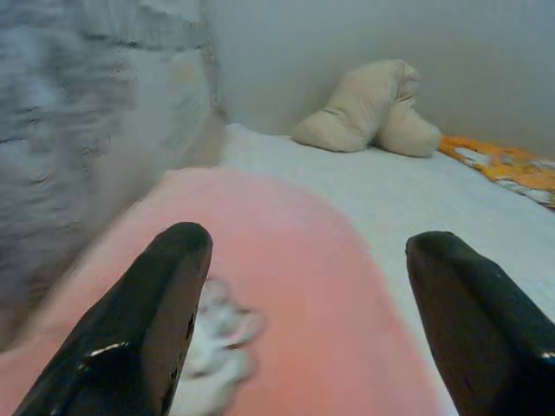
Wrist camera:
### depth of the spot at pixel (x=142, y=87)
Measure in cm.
38.8 cm

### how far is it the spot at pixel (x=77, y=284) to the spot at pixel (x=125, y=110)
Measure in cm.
20.5 cm

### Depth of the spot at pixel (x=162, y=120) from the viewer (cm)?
46.4 cm

